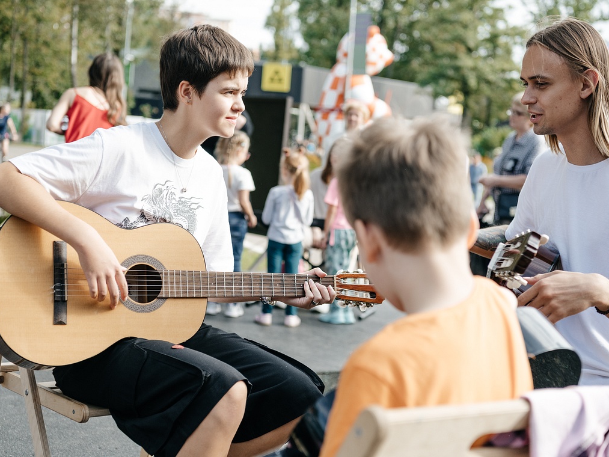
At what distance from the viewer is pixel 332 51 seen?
118 ft

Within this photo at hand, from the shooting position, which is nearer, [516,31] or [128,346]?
[128,346]

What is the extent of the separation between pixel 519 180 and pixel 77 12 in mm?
22387

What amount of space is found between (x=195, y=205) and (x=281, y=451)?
121cm

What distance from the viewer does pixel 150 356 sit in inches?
80.1

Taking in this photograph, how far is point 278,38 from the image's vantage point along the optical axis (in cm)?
4705

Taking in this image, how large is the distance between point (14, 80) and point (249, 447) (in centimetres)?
3320

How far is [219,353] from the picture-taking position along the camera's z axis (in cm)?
229

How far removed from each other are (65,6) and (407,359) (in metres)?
24.6

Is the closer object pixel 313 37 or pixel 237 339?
pixel 237 339

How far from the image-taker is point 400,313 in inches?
282

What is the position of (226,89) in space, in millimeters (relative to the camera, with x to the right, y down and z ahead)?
(-298, -531, 2484)

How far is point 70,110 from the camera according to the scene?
5.38 metres

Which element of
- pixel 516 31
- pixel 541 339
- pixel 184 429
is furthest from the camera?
pixel 516 31

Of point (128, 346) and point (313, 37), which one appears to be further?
point (313, 37)

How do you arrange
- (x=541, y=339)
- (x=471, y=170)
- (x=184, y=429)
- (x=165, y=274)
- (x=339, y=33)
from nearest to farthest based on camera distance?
(x=541, y=339), (x=184, y=429), (x=165, y=274), (x=471, y=170), (x=339, y=33)

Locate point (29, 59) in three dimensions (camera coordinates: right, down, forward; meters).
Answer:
(-11.37, -6.96, 26.81)

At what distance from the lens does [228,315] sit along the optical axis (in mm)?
6335

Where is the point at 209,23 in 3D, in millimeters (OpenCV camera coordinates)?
(-400, -864, 2739)

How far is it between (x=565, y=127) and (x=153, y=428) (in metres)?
1.70

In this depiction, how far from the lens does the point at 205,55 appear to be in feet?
8.00

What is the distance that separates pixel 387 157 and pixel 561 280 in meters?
0.93

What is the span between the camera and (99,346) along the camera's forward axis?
2136 mm
